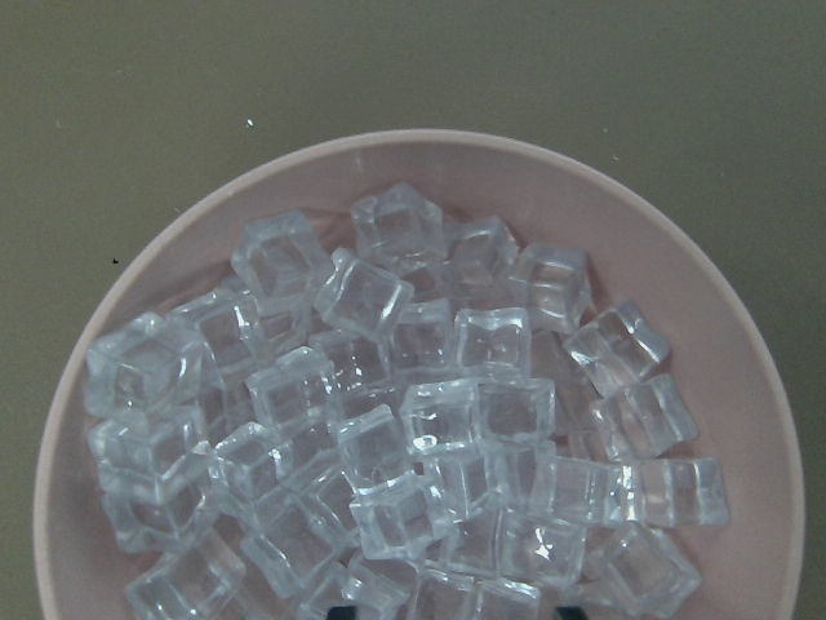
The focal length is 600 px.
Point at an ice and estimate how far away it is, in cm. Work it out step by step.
Pixel: (614, 348)
Edge pixels: (587, 372), (649, 326)
Size in pixels = sqrt((649 - 587)**2 + (372 - 326)**2) = 77 px
Physical size ~ 2.8 cm
Distance = focal length * physical size / size in pixels = 600 * 2.8 / 77 = 21.8 cm
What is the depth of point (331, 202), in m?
0.208
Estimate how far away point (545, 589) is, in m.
0.206
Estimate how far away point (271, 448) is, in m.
0.197
